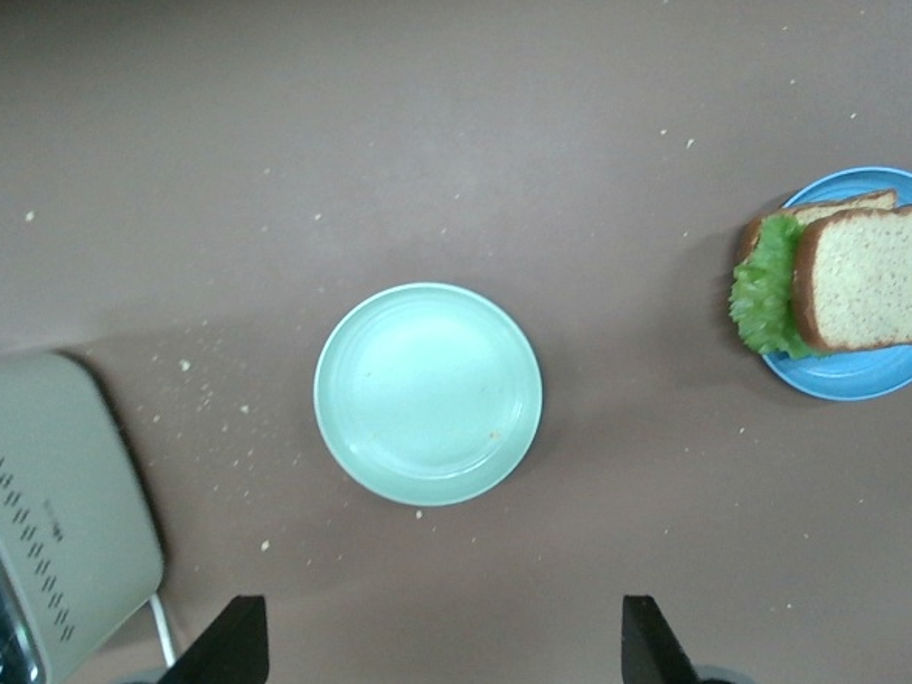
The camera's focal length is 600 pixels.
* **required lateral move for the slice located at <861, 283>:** Right.
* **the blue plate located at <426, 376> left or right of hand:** Left.
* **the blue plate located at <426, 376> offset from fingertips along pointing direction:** 0.381 m.
